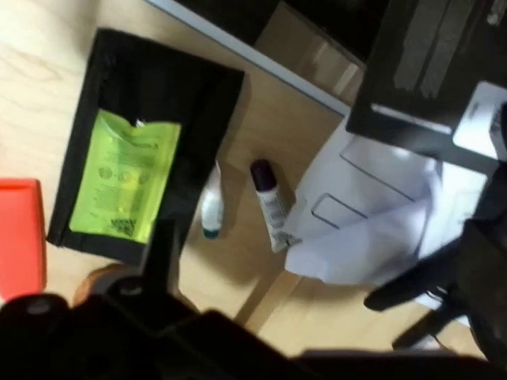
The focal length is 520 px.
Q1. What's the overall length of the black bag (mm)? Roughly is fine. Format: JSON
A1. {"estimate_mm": 165}

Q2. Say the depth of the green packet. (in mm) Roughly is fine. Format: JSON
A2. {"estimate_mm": 372}

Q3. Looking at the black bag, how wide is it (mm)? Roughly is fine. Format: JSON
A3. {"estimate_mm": 103}

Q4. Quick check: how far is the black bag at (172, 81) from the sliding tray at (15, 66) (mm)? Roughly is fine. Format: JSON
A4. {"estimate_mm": 105}

